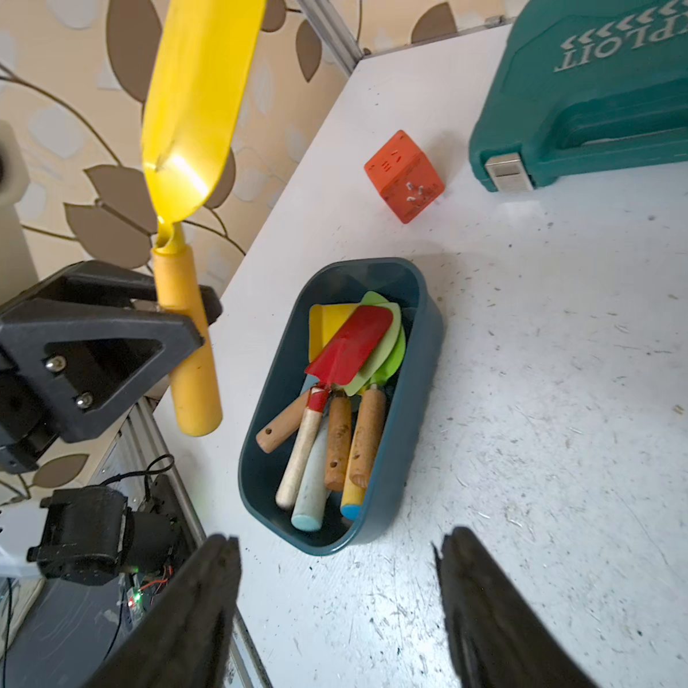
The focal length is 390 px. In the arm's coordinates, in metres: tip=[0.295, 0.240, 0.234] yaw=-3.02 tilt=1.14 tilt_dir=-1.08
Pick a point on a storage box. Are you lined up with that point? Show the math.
Storage box: pixel (421, 368)
Where the gripper would land, going straight down: (550, 580)
Error right in the picture ≈ -0.053 m
Error up in the picture ≈ 0.142 m
Picture right, in the arm's axes = (cos(yaw), sin(yaw)) = (cos(-3.02), sin(-3.02)) = (-0.993, -0.121)
Picture up, in the arm's axes = (-sin(yaw), cos(yaw)) = (0.121, -0.993)
Move = error right * picture right + error up * picture up = -0.053 * (-0.993, -0.121) + 0.142 * (0.121, -0.993) = (0.070, -0.135) m
Target = tip + move = (0.295, 0.240) + (0.070, -0.135) = (0.365, 0.105) m
Distance to move = sqrt(0.070^2 + (-0.135)^2) = 0.152 m
Lined up (within 0.02 m)? 0.152 >= 0.02, so no
